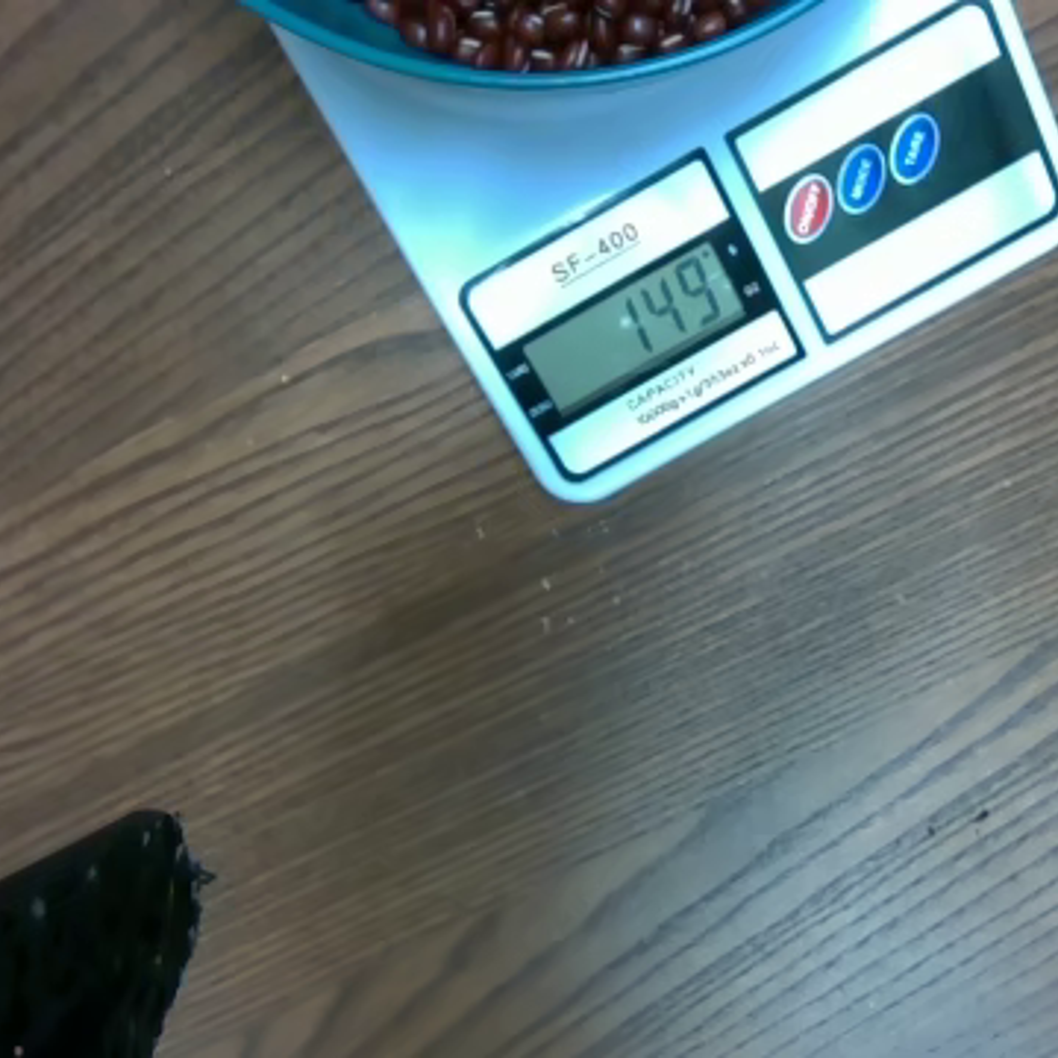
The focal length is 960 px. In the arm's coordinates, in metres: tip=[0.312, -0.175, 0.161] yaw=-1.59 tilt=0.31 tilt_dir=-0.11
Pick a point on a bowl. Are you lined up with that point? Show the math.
Bowl: at (374, 48)
Spot straight below the gripper: (643, 565)
Gap right in the image: about -0.051 m
Gap up in the image: about 0.110 m
Image right, in the arm's axes = (cos(yaw), sin(yaw)) = (cos(-1.59), sin(-1.59)) = (-0.019, -1.000)
Image up, in the arm's axes = (-sin(yaw), cos(yaw)) = (1.000, -0.019)
Move = gap right * image right + gap up * image up = -0.051 * (-0.019, -1.000) + 0.110 * (1.000, -0.019) = (0.111, 0.049) m
New position = tip + move = (0.312, -0.175) + (0.111, 0.049) = (0.423, -0.126) m
Distance to move = sqrt(0.111^2 + 0.049^2) = 0.121 m
Lined up (within 0.02 m)? 0.121 >= 0.02, so no
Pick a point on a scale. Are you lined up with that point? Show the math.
Scale: at (680, 233)
Spot straight below the gripper: (643, 565)
Gap right in the image: about 0.008 m
Gap up in the image: about 0.085 m
Image right, in the arm's axes = (cos(yaw), sin(yaw)) = (cos(-1.59), sin(-1.59)) = (-0.019, -1.000)
Image up, in the arm's axes = (-sin(yaw), cos(yaw)) = (1.000, -0.019)
Move = gap right * image right + gap up * image up = 0.008 * (-0.019, -1.000) + 0.085 * (1.000, -0.019) = (0.085, -0.010) m
New position = tip + move = (0.312, -0.175) + (0.085, -0.010) = (0.397, -0.185) m
Distance to move = sqrt(0.085^2 + (-0.010)^2) = 0.086 m
Lined up (within 0.02 m)? 0.086 >= 0.02, so no
